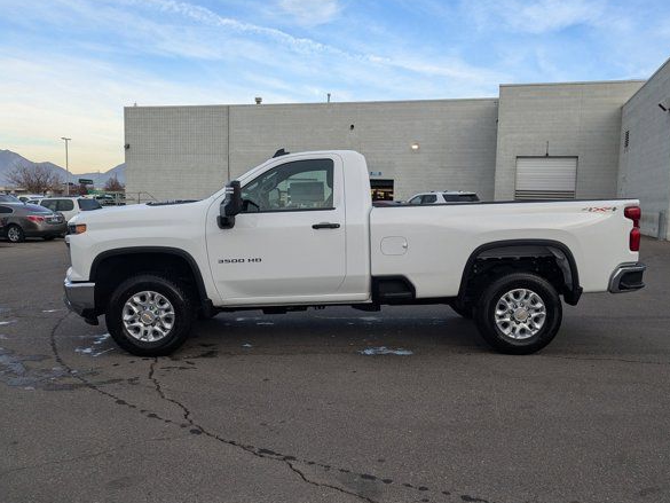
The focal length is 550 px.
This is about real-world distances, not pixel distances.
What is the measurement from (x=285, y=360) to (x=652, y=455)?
3336mm

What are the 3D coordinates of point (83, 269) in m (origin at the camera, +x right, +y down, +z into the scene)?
(-2.60, 0.19, 5.69)

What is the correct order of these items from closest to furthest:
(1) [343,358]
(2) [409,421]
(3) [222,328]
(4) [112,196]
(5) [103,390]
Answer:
1. (2) [409,421]
2. (5) [103,390]
3. (1) [343,358]
4. (3) [222,328]
5. (4) [112,196]

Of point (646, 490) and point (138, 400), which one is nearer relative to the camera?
point (646, 490)

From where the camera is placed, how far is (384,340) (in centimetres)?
638

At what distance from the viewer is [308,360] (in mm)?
5626

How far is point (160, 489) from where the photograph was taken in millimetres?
3213

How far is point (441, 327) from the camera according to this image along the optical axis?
7.03 metres

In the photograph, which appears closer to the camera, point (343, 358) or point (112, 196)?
point (343, 358)

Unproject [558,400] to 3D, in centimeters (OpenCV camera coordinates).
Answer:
(184, 123, 446)

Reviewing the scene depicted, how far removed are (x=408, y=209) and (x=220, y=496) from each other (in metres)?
3.39

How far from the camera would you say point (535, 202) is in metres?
5.61

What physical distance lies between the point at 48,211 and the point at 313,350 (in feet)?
59.1

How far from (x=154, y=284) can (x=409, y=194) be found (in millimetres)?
29151

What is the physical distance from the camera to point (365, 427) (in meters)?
3.99

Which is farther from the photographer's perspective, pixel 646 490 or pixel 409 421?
pixel 409 421

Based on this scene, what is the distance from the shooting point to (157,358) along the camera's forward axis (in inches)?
227

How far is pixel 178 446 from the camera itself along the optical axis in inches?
148

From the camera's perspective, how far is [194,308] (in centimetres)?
592

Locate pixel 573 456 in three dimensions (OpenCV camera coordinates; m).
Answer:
(1.55, 1.33, 3.52)

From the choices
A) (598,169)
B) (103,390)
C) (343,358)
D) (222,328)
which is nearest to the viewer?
(103,390)

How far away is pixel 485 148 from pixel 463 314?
27255mm

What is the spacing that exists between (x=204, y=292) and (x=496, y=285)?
3.02 metres
